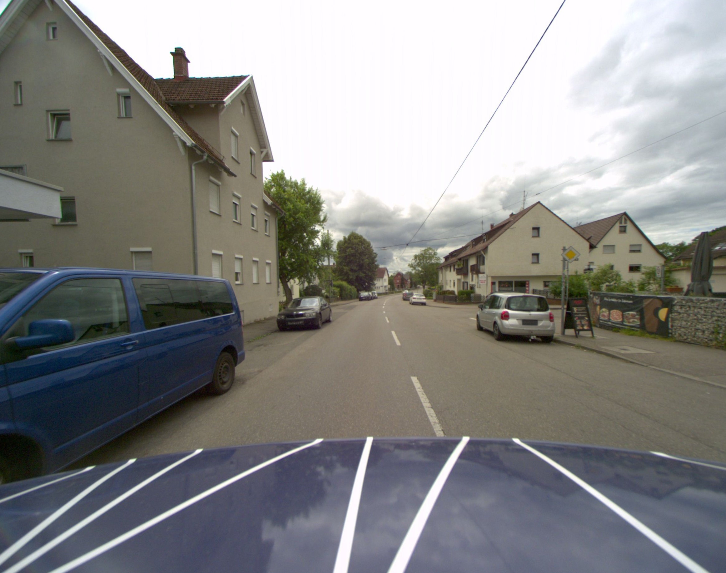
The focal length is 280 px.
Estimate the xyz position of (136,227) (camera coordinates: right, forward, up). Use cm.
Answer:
(-801, 1041, 205)

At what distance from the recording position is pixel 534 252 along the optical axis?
1163 inches

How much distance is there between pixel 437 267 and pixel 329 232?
43.2 metres

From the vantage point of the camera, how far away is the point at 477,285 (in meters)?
34.8

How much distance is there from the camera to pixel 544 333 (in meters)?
8.23

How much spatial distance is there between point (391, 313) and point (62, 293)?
1920 cm

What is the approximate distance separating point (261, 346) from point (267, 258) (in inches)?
362

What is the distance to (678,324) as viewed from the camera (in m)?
7.64

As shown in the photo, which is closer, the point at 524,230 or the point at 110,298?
the point at 110,298

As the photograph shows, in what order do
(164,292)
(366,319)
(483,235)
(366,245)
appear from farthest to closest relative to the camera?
(366,245) → (483,235) → (366,319) → (164,292)

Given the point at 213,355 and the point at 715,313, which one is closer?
the point at 213,355

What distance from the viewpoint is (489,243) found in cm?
3081

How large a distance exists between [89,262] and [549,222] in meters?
35.2

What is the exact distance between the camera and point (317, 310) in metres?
12.9

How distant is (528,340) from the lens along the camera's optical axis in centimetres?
825

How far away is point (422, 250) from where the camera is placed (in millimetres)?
72863

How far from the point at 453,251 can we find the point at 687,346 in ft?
155

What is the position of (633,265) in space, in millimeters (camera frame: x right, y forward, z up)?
(36947, 37902, 2783)

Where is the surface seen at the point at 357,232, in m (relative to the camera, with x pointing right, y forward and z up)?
(-1.25, 69.83, 13.15)

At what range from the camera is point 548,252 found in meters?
29.4

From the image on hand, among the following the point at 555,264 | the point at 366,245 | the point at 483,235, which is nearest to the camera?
the point at 555,264

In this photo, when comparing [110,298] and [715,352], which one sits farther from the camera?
[715,352]

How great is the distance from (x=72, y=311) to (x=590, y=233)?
54.8m
